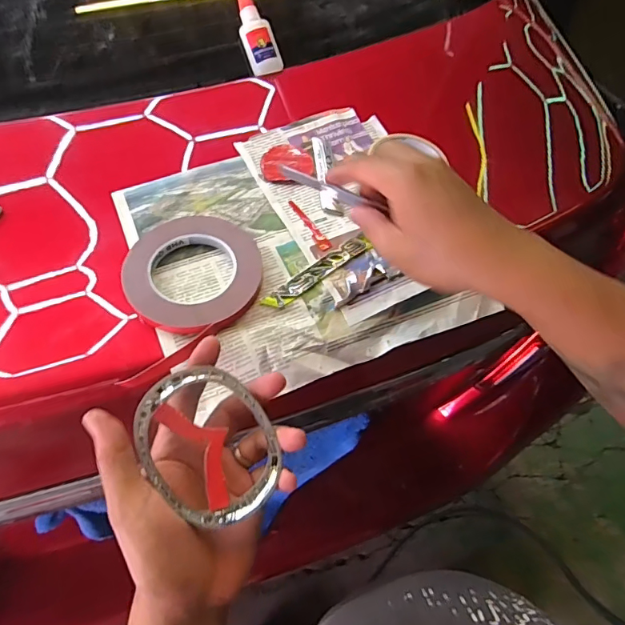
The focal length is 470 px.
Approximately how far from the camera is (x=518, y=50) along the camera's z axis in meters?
1.21

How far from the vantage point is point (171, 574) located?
10.71 inches

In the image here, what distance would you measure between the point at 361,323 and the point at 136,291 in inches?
8.06

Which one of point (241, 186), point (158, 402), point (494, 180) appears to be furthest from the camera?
point (494, 180)

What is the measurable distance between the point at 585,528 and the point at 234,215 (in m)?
1.45

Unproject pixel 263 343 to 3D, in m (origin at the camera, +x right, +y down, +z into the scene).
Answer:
(-0.044, 0.027, 0.405)

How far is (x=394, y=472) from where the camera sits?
4.300 feet

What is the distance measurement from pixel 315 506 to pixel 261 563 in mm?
232

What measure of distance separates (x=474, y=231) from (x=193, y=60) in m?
0.45

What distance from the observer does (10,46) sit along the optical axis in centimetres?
53.5

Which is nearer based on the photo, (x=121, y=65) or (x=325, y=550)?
(x=121, y=65)

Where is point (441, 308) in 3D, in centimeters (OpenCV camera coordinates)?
(11.9, -0.4, 44.6)

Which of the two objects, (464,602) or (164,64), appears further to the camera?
(164,64)

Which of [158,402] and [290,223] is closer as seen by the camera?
[158,402]

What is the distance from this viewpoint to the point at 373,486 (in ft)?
4.37

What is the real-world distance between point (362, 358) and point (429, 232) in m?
0.14

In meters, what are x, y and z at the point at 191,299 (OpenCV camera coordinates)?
(-0.112, -0.012, 0.424)

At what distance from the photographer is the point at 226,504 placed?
294mm

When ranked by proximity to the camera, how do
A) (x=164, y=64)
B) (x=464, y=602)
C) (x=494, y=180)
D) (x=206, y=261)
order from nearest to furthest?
(x=464, y=602), (x=206, y=261), (x=164, y=64), (x=494, y=180)

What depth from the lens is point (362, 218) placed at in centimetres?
37.8

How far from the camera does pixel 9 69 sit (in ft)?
1.75

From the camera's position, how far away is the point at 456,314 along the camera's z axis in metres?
0.45

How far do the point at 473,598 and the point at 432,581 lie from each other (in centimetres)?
4.0
